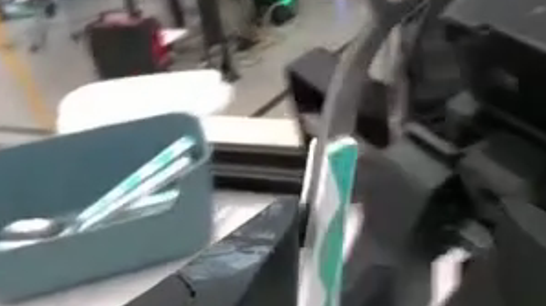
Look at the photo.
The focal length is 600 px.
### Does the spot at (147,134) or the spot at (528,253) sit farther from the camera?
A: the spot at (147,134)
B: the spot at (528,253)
A

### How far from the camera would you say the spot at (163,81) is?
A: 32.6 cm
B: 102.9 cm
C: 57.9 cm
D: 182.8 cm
D

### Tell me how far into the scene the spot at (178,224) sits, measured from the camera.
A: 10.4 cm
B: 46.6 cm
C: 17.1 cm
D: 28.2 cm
B

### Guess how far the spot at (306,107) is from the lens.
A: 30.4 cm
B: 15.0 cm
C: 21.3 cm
C

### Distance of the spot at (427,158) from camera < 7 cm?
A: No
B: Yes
A

